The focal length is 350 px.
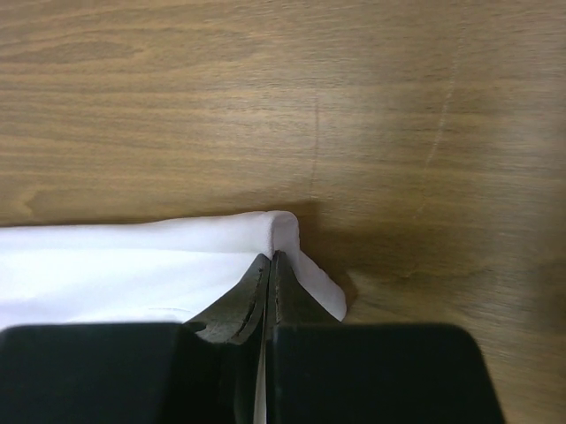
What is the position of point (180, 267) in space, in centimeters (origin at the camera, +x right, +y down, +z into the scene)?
(-5.8, 2.9, 19.5)

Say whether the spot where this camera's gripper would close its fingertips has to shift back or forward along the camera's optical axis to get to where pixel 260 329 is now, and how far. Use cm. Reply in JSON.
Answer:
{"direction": "back", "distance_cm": 7.3}

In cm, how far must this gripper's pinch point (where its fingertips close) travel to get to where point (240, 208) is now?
3.5

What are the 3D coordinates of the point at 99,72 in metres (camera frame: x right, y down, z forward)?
(-0.098, -0.075, 0.183)

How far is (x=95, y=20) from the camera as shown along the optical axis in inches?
6.85

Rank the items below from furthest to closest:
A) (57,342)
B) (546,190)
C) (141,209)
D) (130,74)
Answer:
(141,209) > (130,74) > (546,190) > (57,342)

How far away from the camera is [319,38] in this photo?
0.432 feet

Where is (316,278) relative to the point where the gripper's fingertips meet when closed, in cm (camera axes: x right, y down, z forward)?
(1.9, 0.9, 0.7)

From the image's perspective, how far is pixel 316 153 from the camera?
14.6 centimetres

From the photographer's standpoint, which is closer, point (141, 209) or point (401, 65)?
point (401, 65)

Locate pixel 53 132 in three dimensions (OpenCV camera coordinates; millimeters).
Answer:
(-143, -51, 214)

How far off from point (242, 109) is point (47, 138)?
0.15 meters

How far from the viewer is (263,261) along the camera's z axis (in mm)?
130

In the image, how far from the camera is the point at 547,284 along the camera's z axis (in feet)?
0.40

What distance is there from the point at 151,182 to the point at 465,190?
0.15m

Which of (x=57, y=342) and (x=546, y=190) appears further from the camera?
(x=546, y=190)

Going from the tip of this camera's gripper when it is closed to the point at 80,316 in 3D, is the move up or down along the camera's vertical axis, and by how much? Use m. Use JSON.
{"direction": "down", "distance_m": 0.056}

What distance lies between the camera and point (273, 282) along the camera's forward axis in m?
0.11

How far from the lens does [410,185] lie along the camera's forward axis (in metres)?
0.13

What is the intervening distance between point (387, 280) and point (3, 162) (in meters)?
0.27

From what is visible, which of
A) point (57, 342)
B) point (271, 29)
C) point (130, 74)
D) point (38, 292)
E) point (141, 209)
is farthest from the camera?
point (38, 292)

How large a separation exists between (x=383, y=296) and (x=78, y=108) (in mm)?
193

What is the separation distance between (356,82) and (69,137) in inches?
6.89

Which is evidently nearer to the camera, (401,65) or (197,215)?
(401,65)

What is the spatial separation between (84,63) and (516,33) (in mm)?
198

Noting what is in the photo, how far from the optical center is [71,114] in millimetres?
202

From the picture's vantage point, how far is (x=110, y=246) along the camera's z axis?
21.6 centimetres
